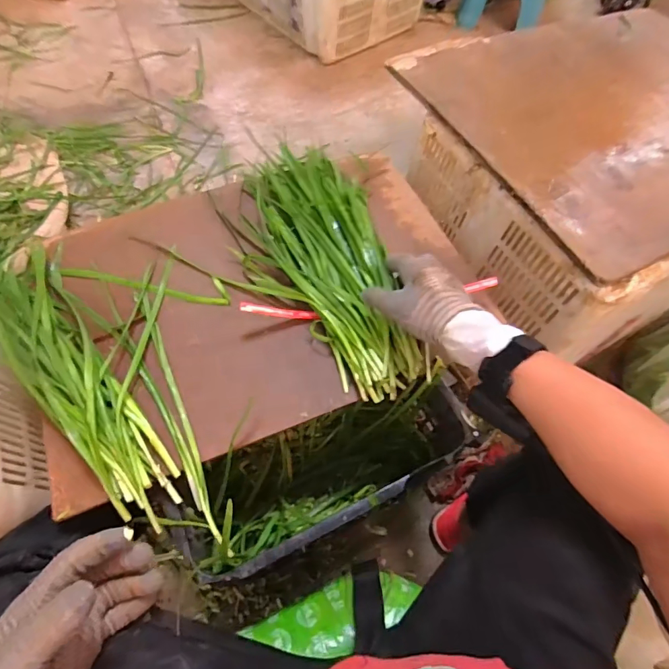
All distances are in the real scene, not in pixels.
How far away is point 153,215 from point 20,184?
0.639 metres

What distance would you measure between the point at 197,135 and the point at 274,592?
1062mm

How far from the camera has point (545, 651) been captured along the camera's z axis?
0.315 metres

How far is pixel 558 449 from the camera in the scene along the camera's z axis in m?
0.344

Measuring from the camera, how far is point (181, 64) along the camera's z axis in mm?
1268

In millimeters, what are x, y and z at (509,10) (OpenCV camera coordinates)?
(593, -1100, 1459)

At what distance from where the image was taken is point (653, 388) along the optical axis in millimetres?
683

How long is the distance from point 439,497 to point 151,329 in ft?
1.673

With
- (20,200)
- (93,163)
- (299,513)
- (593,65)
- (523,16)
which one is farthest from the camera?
(523,16)

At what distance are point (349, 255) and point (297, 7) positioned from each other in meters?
1.081

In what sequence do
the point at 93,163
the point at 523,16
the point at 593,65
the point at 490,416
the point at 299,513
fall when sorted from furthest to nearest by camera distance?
the point at 523,16 → the point at 93,163 → the point at 593,65 → the point at 299,513 → the point at 490,416

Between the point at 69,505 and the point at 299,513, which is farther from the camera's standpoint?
the point at 299,513

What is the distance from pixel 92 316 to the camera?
1.716 feet

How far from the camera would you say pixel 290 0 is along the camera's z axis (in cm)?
122.8

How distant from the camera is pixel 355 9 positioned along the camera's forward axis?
119.3 cm

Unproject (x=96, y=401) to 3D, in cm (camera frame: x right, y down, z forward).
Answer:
(-24.4, 6.9, 44.0)

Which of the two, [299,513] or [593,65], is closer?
[299,513]

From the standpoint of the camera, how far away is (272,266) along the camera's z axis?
1.860 ft

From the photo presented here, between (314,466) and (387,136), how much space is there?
0.938m

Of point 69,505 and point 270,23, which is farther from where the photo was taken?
point 270,23

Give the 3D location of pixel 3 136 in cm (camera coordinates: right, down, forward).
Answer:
(-81.7, -48.8, 106.2)

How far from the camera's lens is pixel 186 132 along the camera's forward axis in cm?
112.7

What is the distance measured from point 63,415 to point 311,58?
129.2 centimetres
